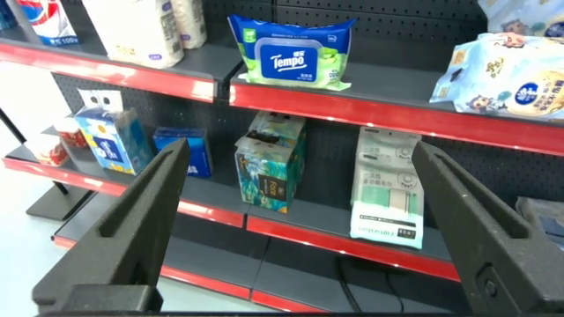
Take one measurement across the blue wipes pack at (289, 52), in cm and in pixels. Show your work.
Actual size ≈ 18.0 cm
Edge pixels: (240, 50), (347, 55)
Apparent size = √((347 - 240)² + (55 - 50)²) = 107 px
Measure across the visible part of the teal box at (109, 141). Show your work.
Actual size ≈ 14.8 cm
Edge pixels: (92, 150), (140, 126)
Apparent size = √((140 - 92)² + (150 - 126)²) = 54 px
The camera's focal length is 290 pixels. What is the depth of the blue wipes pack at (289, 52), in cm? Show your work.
Distance = focal length · actual size / apparent size = 290 · 18.0 / 107 = 48.8 cm
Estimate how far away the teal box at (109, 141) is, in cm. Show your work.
Distance = focal length · actual size / apparent size = 290 · 14.8 / 54 = 79.5 cm
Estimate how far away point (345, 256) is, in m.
1.068
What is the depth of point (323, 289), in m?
0.986
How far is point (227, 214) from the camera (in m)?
0.781
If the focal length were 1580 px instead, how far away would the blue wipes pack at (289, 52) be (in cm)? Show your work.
Distance = focal length · actual size / apparent size = 1580 · 18.0 / 107 = 265.8 cm
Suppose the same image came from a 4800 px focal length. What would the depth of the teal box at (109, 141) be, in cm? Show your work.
Distance = focal length · actual size / apparent size = 4800 · 14.8 / 54 = 1315.6 cm
